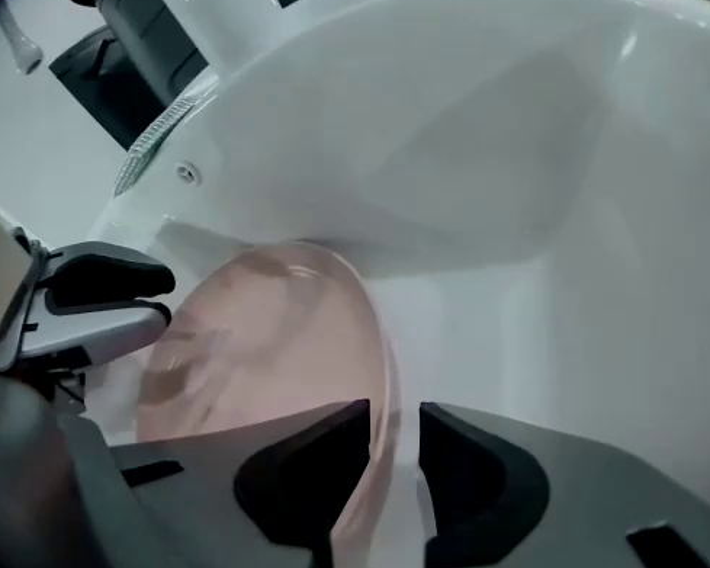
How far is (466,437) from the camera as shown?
6.0 centimetres

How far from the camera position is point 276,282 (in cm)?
17.6

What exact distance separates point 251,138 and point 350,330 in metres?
0.134

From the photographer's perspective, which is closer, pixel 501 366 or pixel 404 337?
pixel 501 366

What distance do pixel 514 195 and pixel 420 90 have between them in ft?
0.212

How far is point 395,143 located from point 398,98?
0.021 meters

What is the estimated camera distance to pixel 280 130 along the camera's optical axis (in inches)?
4.23

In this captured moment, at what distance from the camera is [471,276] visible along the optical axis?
125 millimetres

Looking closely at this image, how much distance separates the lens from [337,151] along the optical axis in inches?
4.23

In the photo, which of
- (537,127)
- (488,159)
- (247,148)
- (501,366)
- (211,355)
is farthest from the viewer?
(211,355)

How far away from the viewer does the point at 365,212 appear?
134 millimetres

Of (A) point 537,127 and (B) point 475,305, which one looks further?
(B) point 475,305

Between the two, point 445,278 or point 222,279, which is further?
point 222,279

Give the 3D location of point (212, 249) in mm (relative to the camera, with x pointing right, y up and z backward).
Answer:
(-158, 39, -228)

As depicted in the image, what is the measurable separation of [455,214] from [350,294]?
0.082 m

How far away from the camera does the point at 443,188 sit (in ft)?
0.329

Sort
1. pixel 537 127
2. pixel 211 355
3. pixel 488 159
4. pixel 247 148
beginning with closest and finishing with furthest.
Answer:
pixel 537 127
pixel 488 159
pixel 247 148
pixel 211 355

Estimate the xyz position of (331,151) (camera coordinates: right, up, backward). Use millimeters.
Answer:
(-14, 70, -109)

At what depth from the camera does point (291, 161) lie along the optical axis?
4.83 inches

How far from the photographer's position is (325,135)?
0.102 meters

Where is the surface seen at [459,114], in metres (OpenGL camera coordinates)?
(0.040, 0.071, -0.071)

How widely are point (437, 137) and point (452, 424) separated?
0.401 feet

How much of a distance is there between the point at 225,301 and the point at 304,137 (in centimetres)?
14.6
